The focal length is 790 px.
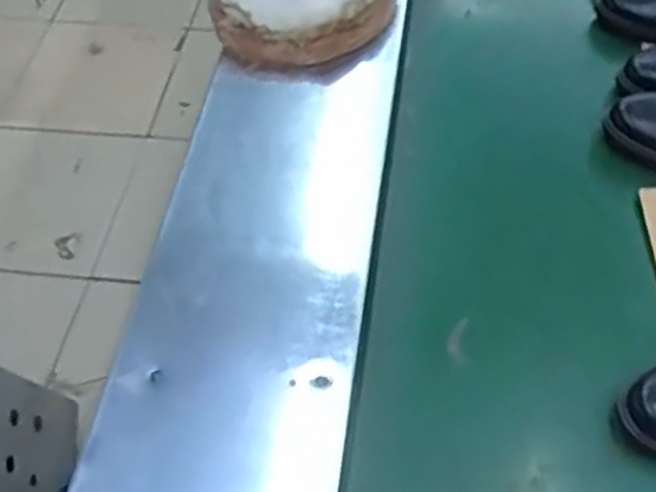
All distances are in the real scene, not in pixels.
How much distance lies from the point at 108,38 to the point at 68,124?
0.33 m

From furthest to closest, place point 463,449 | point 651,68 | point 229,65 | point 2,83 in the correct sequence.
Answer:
point 2,83 → point 229,65 → point 651,68 → point 463,449

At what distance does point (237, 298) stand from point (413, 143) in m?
0.27

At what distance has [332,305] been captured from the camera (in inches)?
30.89

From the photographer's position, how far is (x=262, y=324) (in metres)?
0.79

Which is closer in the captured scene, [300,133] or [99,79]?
[300,133]

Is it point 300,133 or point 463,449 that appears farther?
point 300,133

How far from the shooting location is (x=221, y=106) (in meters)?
0.99

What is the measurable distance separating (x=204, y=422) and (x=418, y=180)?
0.34 metres

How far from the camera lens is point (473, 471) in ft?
2.35

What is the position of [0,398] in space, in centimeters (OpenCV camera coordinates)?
(-48.1, 21.9, 122.6)

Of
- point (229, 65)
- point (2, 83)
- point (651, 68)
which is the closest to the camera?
point (651, 68)

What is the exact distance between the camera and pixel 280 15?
95.6 cm

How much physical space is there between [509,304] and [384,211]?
16.2cm

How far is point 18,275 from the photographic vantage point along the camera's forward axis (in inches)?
68.03

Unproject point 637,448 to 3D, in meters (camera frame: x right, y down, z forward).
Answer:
(0.278, 0.178, 0.719)

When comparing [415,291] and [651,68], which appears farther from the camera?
[651,68]

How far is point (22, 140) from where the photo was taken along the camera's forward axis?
1.92m

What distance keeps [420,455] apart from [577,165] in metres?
0.41

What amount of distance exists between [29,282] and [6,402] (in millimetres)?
524

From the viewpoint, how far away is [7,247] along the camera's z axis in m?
1.75

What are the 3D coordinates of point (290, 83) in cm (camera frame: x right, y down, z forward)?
(-4.6, -20.6, 97.8)

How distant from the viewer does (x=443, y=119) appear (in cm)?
95.4
